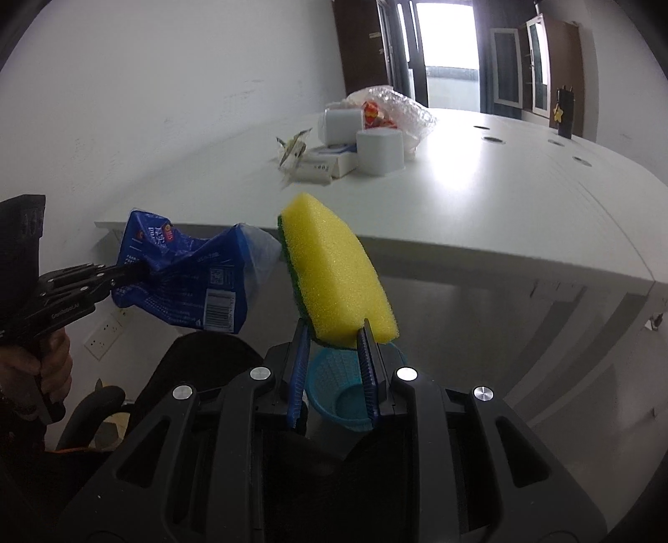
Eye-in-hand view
Give a pixel on a blue basket, and its distance along the optical axis in inches. Answer: (342, 389), 30 inches
Estimate the camera's range to the sponge. Report lengths in inches. No need to be exact. Leave out the unit. Answer: 5
camera to the surface at (165, 304) distance pls
Report lengths in inches. No need to be exact. Leave out the unit. Answer: 7
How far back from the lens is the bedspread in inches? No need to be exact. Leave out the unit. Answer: not visible
